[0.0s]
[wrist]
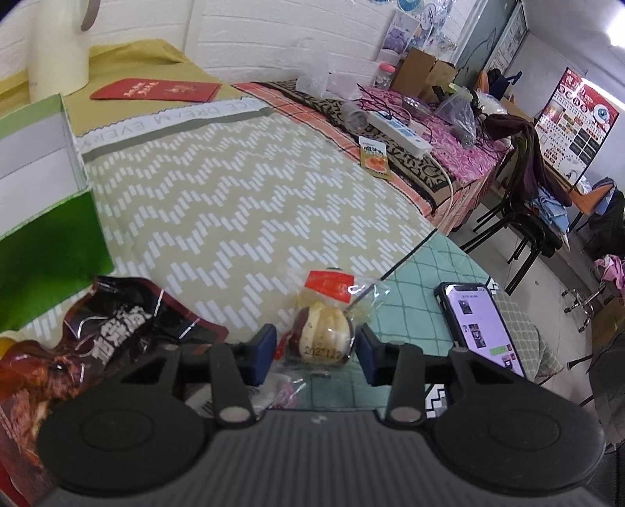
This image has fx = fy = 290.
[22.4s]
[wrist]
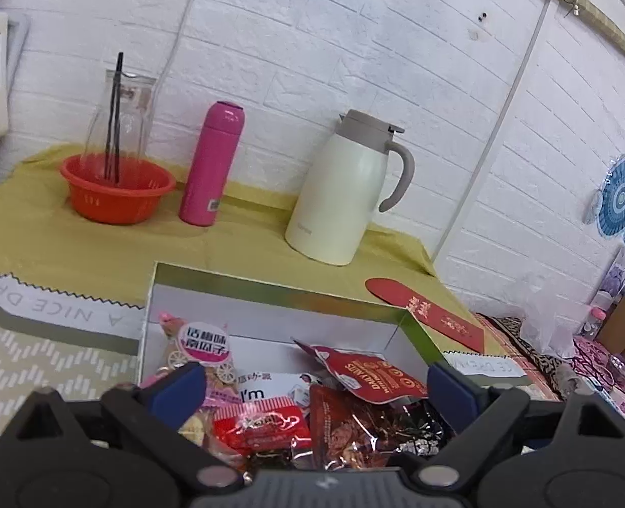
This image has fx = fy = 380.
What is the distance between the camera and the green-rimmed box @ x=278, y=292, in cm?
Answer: 36.4
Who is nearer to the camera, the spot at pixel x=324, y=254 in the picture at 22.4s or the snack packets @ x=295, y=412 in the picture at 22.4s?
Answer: snack packets @ x=295, y=412 in the picture at 22.4s
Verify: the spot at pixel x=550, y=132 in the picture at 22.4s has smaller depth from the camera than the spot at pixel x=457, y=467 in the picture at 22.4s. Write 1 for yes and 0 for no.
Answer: 0
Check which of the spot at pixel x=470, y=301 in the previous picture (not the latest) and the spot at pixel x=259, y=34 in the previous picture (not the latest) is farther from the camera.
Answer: spot at pixel x=259, y=34 in the previous picture (not the latest)
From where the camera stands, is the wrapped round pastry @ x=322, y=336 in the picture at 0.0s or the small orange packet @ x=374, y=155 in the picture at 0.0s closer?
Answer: wrapped round pastry
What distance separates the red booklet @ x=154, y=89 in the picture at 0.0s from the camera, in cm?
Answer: 35.1
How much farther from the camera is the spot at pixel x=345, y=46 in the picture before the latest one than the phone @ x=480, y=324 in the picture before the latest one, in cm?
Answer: 65.2
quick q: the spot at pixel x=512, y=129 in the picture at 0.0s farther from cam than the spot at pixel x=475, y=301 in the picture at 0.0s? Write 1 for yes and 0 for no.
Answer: 1
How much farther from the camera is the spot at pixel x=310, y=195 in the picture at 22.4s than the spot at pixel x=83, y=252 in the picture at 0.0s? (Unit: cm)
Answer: 51.1
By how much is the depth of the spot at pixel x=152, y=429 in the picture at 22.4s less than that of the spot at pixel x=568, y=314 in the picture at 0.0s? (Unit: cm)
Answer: 161.9
